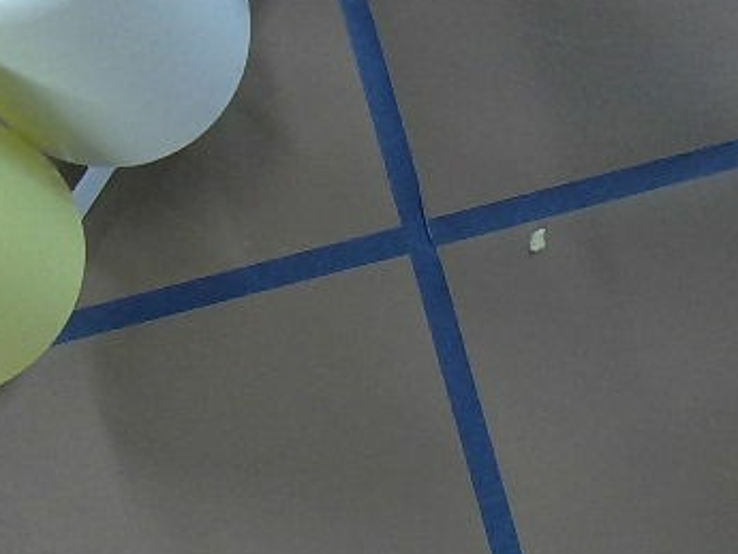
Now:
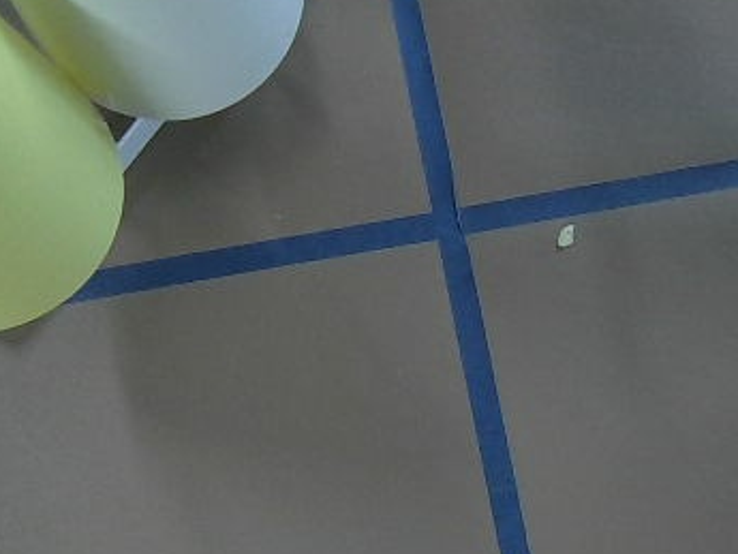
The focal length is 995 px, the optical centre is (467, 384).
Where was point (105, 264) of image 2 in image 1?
[78, 307]
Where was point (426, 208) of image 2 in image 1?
[395, 222]
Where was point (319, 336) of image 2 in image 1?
[298, 361]
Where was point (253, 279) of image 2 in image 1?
[227, 308]
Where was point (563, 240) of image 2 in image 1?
[535, 244]
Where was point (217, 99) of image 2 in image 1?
[166, 145]
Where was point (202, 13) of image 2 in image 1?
[144, 66]
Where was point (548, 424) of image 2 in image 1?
[534, 431]
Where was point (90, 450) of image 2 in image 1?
[79, 493]
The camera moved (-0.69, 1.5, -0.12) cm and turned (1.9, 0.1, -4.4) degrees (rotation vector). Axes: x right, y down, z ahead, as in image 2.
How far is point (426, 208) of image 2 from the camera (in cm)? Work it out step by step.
Same point in image 1: (395, 222)
Lens distortion: small
Without the rotation = (395, 222) rotated by (-1.9, -0.1, 4.4) degrees = (405, 251)
Parallax in y = 251 - 208 = 43 px
Pixels from centre = 251 - 384 = -133 px
Depth = (focal length * move down - pixels from centre * move ahead) / parallax = (995 * 1.5 - (-133) * (-0.12)) / 43 = (1492.5 - 15.96) / 43 = 1476.54 / 43 = 34.3 cm
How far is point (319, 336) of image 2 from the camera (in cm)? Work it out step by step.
Same point in image 1: (298, 361)
Lens distortion: small
Without the rotation = (298, 361) rotated by (-1.9, -0.1, 4.4) degrees = (297, 381)
Parallax in y = 381 - 336 = 45 px
Pixels from centre = 381 - 384 = -3 px
Depth = (focal length * move down - pixels from centre * move ahead) / parallax = (995 * 1.5 - (-3) * (-0.12)) / 45 = (1492.5 - 0.36) / 45 = 1492.14 / 45 = 33.2 cm
